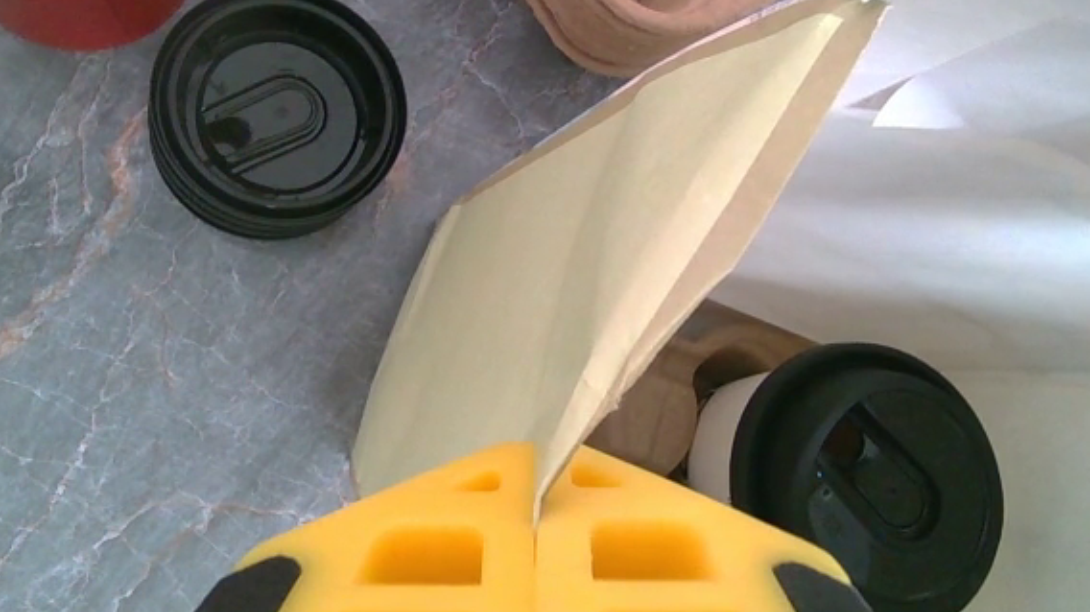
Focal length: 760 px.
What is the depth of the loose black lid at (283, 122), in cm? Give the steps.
Physical span ≈ 8.8 cm
Edges: (180, 19), (359, 198)
Span in the image = √((359 − 180)² + (198 − 19)²) = 253 px
Distance = focal length × physical span / span in the image = 760 × 8.8 / 253 = 26.4 cm
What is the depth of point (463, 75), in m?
0.355
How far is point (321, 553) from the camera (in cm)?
6.5
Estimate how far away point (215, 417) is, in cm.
30.1
